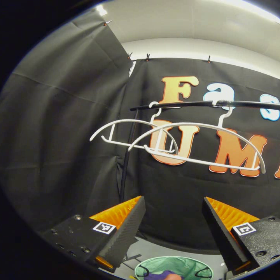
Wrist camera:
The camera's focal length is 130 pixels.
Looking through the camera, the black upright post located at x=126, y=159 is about 21.6 in away.
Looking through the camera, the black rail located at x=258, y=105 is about 7.0 in away.
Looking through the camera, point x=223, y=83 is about 25.6 in away.
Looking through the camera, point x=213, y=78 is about 27.0 in away.
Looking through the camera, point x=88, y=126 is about 27.6 in away.
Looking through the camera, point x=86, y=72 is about 22.1 in away.
